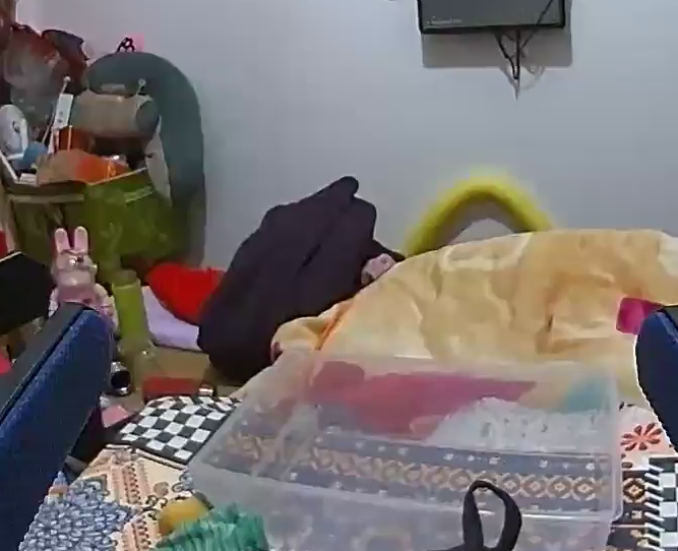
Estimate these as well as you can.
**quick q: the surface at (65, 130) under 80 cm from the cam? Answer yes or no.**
no

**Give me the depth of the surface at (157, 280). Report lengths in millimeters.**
approx. 1403 mm

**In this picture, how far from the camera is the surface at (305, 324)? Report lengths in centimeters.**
approx. 100.1 cm

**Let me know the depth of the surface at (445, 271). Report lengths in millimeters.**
approx. 1038 mm

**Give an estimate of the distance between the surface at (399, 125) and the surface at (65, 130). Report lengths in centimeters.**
approx. 105.2 cm

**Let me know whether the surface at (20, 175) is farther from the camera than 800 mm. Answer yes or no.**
yes

